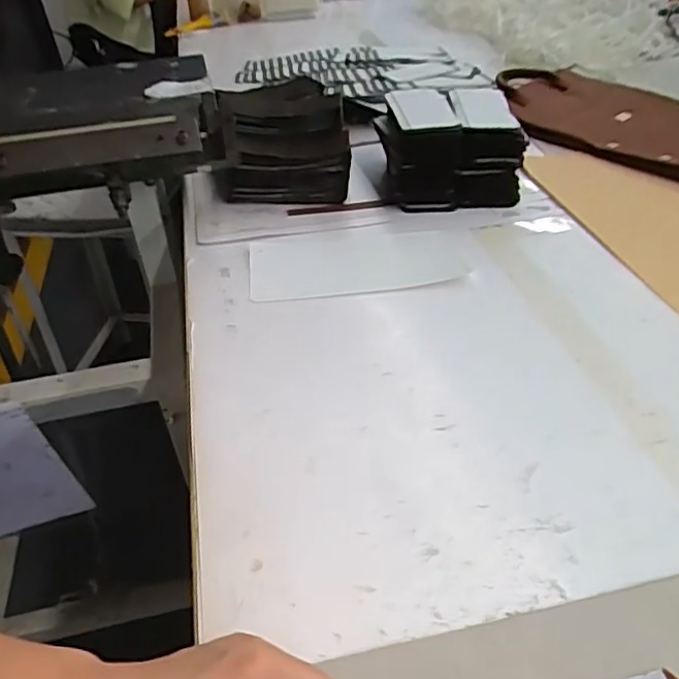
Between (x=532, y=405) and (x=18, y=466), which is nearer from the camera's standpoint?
(x=532, y=405)

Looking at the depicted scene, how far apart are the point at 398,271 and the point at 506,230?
6.45 inches

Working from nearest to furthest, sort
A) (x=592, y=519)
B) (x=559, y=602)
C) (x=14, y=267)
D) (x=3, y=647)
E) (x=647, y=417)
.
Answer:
(x=3, y=647) < (x=559, y=602) < (x=592, y=519) < (x=647, y=417) < (x=14, y=267)

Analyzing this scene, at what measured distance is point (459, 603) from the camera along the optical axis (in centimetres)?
35.6

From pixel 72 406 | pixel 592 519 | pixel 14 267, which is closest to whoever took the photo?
pixel 592 519

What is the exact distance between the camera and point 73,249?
139.9 centimetres

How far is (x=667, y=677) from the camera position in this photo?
317mm

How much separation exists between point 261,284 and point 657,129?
1.980 feet

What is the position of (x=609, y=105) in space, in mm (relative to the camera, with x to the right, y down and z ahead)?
(402, -348, 883)

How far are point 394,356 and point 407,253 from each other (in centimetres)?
16.3

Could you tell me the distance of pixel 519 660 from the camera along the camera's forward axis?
1.073 ft

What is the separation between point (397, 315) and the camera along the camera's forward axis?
1.871 ft

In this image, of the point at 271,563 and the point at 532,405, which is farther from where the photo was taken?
the point at 532,405

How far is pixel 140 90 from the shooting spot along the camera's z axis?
0.711 metres

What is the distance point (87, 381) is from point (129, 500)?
53.3 centimetres

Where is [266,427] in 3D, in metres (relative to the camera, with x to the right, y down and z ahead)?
(-0.057, 0.069, 0.467)

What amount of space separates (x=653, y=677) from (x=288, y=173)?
0.596 metres

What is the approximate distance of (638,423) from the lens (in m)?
0.459

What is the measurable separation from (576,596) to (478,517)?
0.243 feet

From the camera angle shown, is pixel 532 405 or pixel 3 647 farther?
pixel 532 405

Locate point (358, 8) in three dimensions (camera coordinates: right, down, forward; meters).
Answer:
(0.052, -0.905, 1.621)

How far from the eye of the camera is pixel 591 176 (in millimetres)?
775

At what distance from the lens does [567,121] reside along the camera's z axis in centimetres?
87.7
